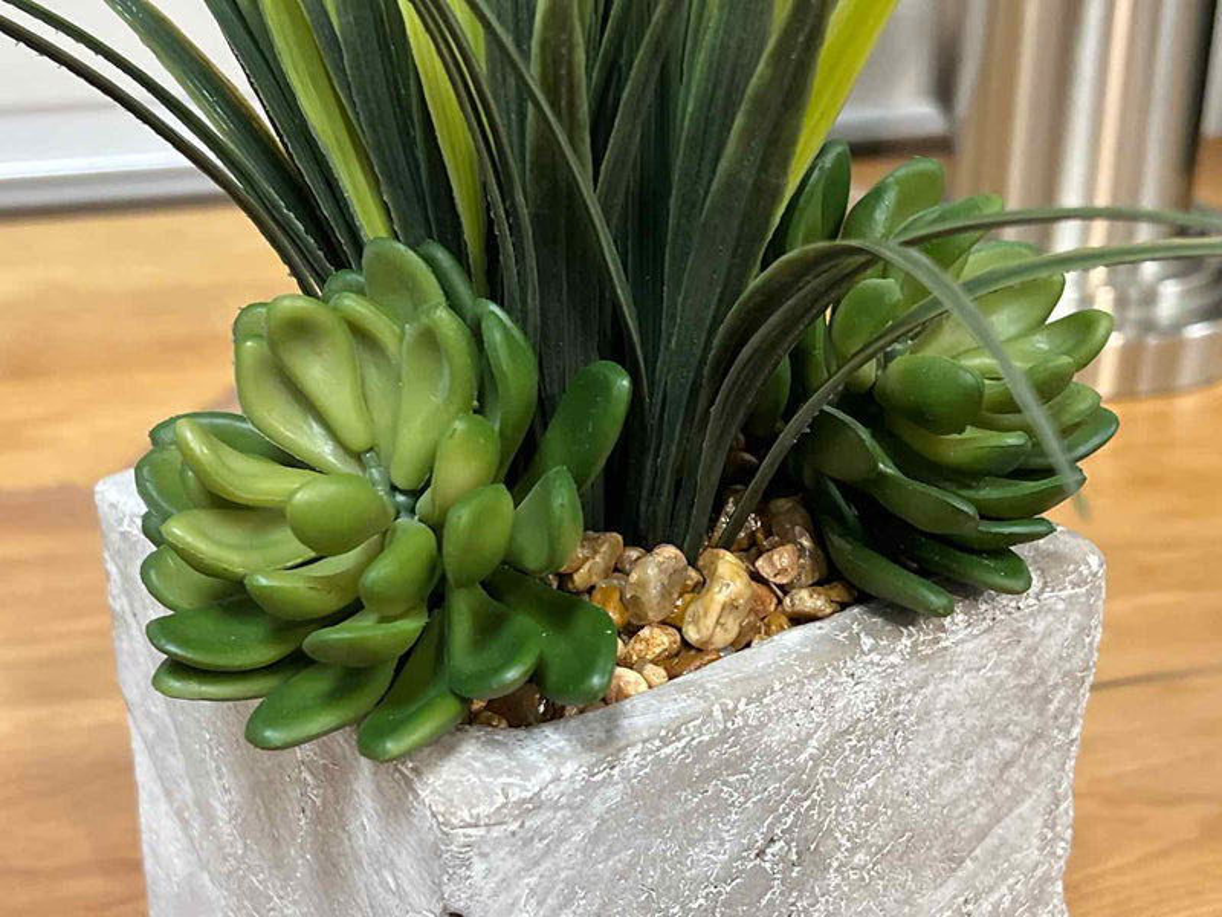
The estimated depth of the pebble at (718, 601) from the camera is 33.7 cm.
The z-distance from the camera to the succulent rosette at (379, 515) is 30.9 cm.
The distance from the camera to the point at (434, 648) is 31.8 cm.
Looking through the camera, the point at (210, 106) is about 35.7 cm away.
